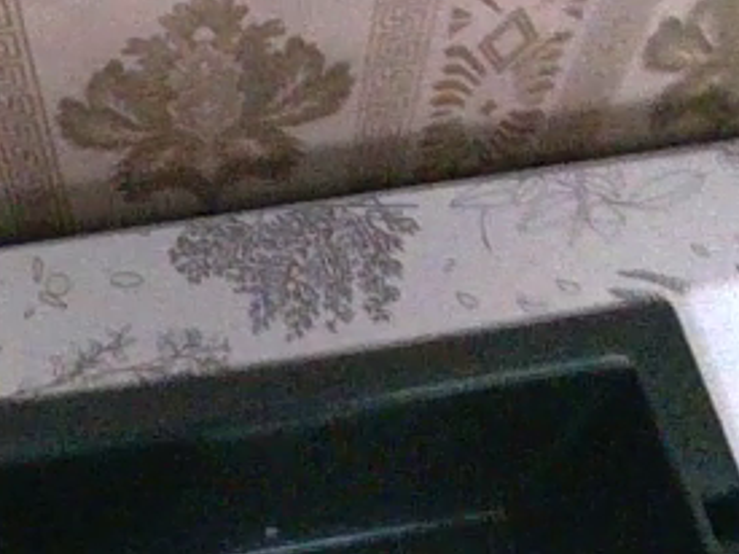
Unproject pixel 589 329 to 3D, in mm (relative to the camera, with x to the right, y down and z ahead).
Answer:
(33, 8, 165)

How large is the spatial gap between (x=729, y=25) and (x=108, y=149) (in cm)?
15.2

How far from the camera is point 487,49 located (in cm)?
25.3

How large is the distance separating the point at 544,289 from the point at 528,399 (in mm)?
96

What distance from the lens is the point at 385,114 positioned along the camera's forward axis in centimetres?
26.5

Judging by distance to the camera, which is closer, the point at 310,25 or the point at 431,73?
the point at 310,25

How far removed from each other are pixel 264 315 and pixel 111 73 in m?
0.07

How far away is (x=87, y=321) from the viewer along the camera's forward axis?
9.47 inches

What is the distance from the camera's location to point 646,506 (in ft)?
0.54

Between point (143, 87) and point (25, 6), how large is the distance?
0.04 metres

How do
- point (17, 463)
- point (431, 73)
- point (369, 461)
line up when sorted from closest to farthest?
point (17, 463) → point (369, 461) → point (431, 73)

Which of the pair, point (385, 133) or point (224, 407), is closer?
point (224, 407)

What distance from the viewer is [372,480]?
0.19 metres

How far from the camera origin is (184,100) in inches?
9.51

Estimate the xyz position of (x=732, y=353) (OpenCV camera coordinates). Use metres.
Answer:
(0.054, 0.012, 0.166)

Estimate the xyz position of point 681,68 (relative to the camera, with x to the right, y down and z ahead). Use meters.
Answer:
(0.076, -0.052, 0.279)

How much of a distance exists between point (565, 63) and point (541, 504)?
115 mm

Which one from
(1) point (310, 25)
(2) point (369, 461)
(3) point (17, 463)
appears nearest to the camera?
(3) point (17, 463)

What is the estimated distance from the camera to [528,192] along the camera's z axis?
0.892 feet

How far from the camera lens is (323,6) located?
22.7 centimetres

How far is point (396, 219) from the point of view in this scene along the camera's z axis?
0.865 ft

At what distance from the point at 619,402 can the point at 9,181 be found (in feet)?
0.52

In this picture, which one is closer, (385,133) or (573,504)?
(573,504)
